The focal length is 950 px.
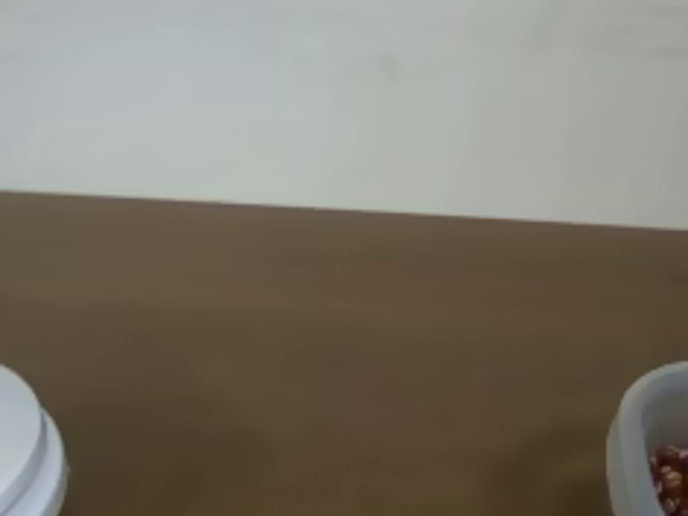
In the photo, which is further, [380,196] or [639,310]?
[380,196]

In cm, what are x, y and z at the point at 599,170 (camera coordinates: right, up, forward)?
(16.2, 5.5, 59.6)

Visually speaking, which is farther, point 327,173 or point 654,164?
point 327,173

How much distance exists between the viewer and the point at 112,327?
50.0cm

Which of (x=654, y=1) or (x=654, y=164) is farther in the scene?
(x=654, y=164)

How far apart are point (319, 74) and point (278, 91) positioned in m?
0.029

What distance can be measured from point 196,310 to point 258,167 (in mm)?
151

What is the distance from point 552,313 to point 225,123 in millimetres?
252

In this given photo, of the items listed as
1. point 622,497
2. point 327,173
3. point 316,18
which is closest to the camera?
point 622,497

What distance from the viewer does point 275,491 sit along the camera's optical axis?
37.8 centimetres

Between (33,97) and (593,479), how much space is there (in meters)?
0.449

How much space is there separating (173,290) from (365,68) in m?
0.183

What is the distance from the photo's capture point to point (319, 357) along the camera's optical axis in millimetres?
472

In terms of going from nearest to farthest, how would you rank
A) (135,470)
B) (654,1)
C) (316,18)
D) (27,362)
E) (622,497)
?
(622,497)
(135,470)
(27,362)
(654,1)
(316,18)

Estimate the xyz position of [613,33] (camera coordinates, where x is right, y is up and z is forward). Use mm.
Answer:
(160, 132, 561)

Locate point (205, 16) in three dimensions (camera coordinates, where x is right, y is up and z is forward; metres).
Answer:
(-0.083, 0.147, 0.599)

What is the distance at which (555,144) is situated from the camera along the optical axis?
1.952ft

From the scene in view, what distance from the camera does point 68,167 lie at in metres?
0.660

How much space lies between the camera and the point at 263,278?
21.65 inches

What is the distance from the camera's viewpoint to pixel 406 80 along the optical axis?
59.5 cm

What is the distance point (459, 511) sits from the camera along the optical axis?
36.4cm

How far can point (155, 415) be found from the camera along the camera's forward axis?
0.427 meters

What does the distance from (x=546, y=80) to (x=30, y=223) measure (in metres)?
0.338
